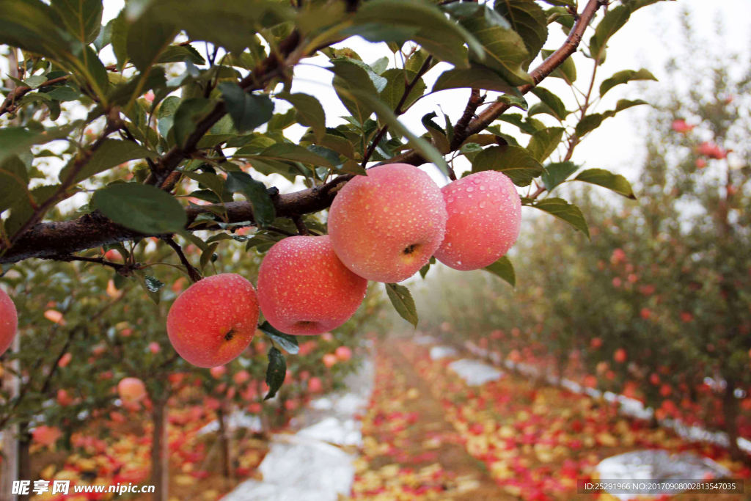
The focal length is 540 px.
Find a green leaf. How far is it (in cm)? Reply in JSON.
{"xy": [106, 158], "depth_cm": 34.3}
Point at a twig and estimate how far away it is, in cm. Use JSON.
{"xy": [398, 108], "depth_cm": 38.9}
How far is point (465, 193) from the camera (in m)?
0.409
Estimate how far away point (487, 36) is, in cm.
33.1
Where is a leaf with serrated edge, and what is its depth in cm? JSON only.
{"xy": [509, 163], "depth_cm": 43.6}
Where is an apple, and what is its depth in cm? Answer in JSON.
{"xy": [388, 222], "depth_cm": 35.8}
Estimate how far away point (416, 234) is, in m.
0.362
